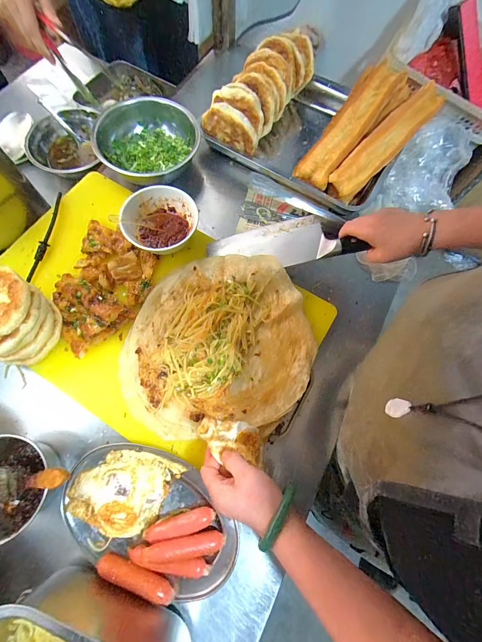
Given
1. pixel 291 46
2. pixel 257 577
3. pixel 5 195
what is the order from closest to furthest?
pixel 257 577
pixel 5 195
pixel 291 46

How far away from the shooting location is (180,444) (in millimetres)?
428

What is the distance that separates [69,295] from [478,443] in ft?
1.705

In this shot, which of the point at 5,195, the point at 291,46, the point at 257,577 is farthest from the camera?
the point at 291,46

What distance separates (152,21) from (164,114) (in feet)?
0.987

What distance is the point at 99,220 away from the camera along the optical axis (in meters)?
0.567

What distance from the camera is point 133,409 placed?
43.5cm

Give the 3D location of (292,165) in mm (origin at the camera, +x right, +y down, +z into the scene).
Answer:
(114, -342, 637)

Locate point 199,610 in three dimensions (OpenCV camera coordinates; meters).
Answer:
(-0.054, 0.377, 0.378)

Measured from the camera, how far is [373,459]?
24.9cm

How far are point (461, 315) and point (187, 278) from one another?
0.389m

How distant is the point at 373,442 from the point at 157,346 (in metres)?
0.329

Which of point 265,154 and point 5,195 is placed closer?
point 5,195

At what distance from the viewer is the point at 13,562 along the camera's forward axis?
0.381m

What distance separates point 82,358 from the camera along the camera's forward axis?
458 mm

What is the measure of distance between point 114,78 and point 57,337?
740 mm

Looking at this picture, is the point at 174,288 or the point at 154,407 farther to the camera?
the point at 174,288

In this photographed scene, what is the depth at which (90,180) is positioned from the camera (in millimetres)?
546

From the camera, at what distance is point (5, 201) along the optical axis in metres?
0.520

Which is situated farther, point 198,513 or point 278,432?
point 278,432

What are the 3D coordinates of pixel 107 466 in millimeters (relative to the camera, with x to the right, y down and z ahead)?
(-187, 204, 406)

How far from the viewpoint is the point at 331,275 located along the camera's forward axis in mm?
546

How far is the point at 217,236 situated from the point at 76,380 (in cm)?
35.0
